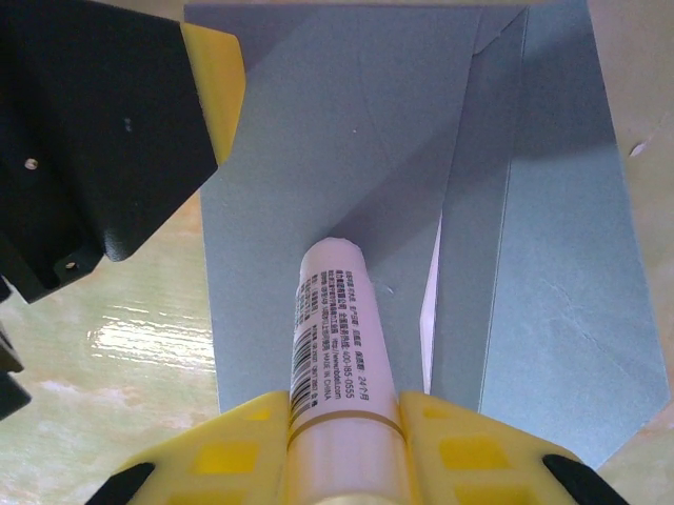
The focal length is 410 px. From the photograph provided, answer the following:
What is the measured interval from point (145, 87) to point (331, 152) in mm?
67

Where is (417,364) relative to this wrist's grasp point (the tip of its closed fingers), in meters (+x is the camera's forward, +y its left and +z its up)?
(0.074, -0.030, -0.009)

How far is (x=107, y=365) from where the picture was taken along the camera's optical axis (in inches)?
6.61

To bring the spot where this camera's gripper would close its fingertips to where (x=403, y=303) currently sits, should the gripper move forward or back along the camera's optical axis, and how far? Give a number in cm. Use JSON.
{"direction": "forward", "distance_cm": 6.6}

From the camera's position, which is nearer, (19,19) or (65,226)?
(19,19)

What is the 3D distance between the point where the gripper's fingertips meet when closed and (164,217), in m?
0.066

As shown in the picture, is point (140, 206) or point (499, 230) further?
point (499, 230)

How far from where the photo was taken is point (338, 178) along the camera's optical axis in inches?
5.73

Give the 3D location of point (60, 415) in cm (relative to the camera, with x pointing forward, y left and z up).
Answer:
(17.5, 12.0, -7.0)

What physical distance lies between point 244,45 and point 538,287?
13.7cm

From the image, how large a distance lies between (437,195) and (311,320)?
0.072 m

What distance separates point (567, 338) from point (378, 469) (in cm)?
12.9

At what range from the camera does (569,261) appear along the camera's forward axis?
0.154 meters

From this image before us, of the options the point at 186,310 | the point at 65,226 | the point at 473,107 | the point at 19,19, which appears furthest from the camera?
the point at 186,310

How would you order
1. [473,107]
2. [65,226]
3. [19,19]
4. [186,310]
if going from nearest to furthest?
[19,19], [65,226], [473,107], [186,310]

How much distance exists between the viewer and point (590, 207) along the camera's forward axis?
0.149m

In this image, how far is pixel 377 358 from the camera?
91 millimetres

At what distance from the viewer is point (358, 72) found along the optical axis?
0.445ft

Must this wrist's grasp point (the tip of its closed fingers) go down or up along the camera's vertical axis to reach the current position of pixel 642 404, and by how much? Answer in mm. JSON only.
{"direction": "down", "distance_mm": 28}

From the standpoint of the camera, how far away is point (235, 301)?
15.9 centimetres

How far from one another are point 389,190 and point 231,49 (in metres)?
0.068

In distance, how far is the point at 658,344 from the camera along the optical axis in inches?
6.50

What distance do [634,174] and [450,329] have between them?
0.285 ft

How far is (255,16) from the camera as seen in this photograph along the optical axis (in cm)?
13.1

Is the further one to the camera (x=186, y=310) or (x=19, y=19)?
(x=186, y=310)

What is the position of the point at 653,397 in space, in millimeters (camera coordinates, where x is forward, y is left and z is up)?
(172, -133, -61)

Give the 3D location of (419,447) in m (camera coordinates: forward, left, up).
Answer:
(0.068, -0.013, -0.032)
